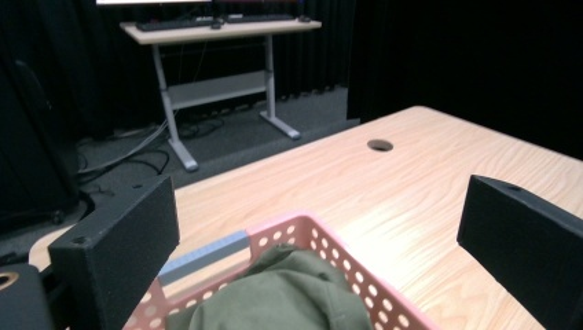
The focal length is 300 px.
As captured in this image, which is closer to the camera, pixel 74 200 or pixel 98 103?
pixel 74 200

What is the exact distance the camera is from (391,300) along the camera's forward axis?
0.221 metres

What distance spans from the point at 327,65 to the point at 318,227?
275.4cm

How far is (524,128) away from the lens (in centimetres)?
126.0

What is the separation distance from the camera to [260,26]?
166.4 centimetres

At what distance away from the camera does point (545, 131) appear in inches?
47.04

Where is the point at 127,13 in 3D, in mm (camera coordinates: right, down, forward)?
(-1003, -928, 1806)

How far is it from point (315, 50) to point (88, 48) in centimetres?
171.3

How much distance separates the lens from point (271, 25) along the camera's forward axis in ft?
5.665

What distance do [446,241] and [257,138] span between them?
1.809 m

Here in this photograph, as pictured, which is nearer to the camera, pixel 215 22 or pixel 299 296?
pixel 299 296

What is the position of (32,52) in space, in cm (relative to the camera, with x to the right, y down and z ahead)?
(-125.2, -54.2, 143.1)

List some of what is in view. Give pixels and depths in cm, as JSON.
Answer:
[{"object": "garment", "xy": [275, 294], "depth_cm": 24.9}]

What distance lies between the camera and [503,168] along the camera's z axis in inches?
20.15

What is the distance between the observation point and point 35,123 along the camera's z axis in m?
1.160

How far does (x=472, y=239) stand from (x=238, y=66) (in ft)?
7.558

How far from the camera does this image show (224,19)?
1795 mm

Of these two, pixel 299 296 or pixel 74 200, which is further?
pixel 74 200
